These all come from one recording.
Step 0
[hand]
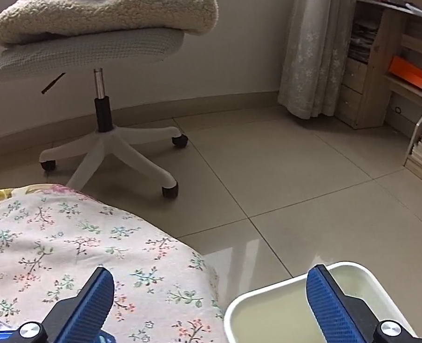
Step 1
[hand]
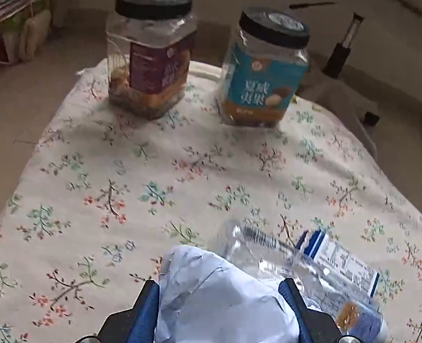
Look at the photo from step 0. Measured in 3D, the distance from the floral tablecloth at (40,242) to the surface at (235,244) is 50 centimetres.
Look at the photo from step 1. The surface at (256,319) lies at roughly 9 centimetres from the camera.
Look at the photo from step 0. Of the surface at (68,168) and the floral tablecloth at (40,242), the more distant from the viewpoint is the surface at (68,168).
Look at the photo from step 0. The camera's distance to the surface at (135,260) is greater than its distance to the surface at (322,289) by 26 centimetres.
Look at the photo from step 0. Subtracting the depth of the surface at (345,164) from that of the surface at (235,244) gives -37 centimetres.
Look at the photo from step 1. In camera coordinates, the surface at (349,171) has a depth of 40 centimetres.
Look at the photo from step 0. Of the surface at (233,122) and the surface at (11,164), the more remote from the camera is the surface at (233,122).
